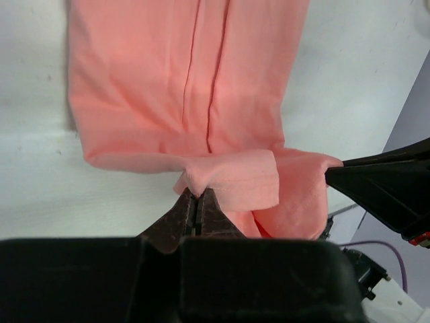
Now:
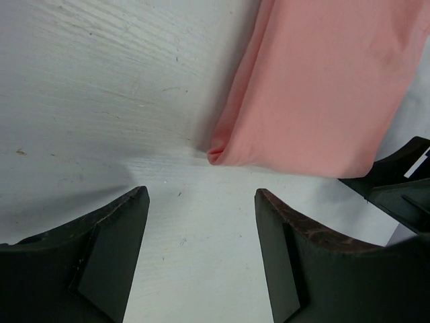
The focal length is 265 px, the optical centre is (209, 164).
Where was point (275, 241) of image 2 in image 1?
on the gripper
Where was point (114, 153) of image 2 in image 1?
out of view
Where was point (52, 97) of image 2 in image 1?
out of view
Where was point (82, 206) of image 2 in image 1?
out of view
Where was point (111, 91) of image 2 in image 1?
out of view
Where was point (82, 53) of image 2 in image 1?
out of view
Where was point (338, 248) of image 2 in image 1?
on the gripper
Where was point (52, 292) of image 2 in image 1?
on the gripper
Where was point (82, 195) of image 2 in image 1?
out of view
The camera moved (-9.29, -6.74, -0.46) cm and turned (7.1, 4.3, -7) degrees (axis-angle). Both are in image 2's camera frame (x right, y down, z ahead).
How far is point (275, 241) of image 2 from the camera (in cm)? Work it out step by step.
Match in image 1: it moves with the camera, so can't triangulate
Depth by eye ≈ 10.2 cm
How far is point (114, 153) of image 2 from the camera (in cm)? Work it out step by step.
Match in image 1: out of view, so can't triangulate
Depth by eye ≈ 14.6 cm
